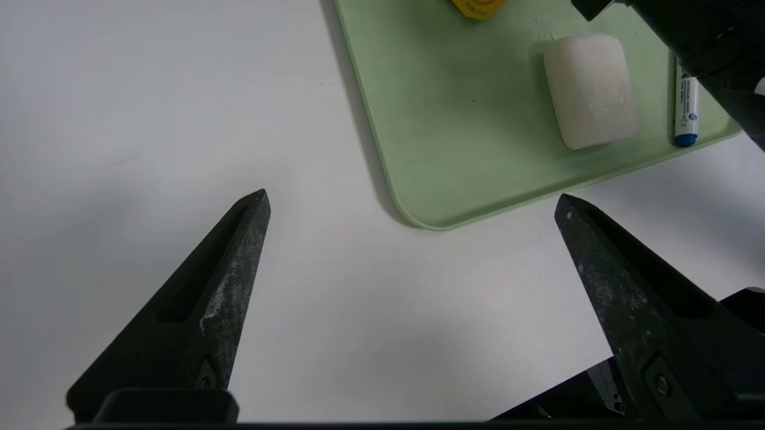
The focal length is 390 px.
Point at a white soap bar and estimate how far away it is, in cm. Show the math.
Position in the image: (586, 63)
Edge pixels: (578, 36), (603, 143)
Span in the image = sqrt((603 - 578)**2 + (143 - 36)**2) = 110 px
Physical span ~ 8.4 cm
Depth = focal length * physical span / span in the image = 390 * 8.4 / 110 = 29.8 cm
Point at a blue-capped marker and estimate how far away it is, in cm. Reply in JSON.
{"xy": [686, 88], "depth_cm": 34.2}
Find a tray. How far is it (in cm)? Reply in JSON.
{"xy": [476, 157], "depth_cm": 28.6}
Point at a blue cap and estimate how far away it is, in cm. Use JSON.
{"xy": [684, 139], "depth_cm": 33.8}
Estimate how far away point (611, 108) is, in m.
0.29
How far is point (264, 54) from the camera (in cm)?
24.8
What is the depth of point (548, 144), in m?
0.31
